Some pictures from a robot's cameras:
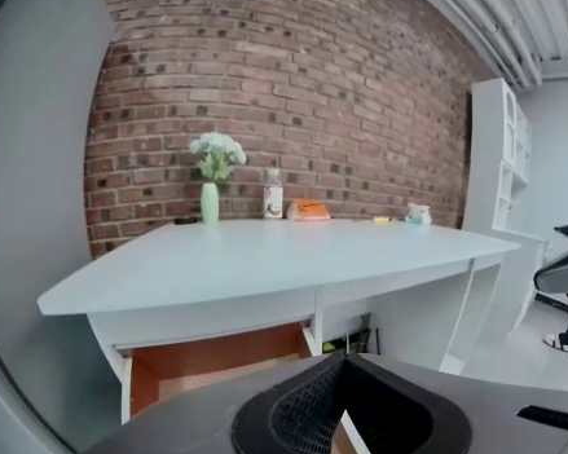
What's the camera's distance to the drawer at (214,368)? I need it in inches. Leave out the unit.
11.7
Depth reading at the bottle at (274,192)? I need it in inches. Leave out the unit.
27.7
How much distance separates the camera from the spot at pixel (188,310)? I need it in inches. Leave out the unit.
8.6
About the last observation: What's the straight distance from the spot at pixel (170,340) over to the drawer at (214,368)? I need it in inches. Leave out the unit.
5.1
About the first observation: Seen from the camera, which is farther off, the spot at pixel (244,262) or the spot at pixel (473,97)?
spot at pixel (473,97)
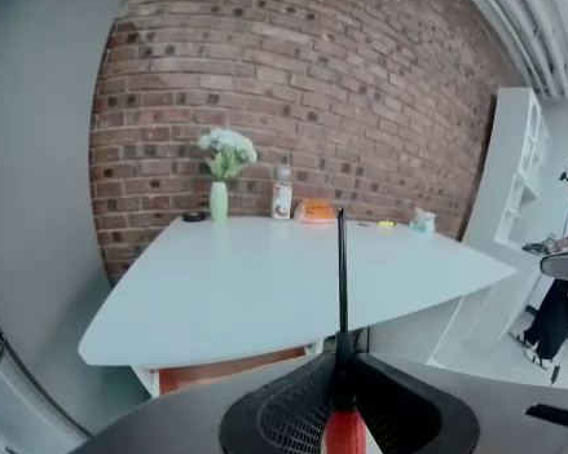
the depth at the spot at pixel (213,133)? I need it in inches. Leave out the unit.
23.1
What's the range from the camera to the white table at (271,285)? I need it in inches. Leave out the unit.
12.9
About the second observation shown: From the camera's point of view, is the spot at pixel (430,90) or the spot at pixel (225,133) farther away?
spot at pixel (430,90)
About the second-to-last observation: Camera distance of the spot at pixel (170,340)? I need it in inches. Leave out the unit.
8.6
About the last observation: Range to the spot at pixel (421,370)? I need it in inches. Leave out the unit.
2.2
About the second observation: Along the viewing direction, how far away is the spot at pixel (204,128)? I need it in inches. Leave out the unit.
26.3
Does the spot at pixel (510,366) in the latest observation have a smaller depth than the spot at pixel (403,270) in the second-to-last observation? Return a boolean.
False
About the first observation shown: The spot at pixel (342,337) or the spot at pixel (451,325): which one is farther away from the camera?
spot at pixel (342,337)
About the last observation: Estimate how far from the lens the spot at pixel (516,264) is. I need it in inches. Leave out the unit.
25.7
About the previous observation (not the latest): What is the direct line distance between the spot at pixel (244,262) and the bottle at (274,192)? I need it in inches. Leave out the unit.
18.8
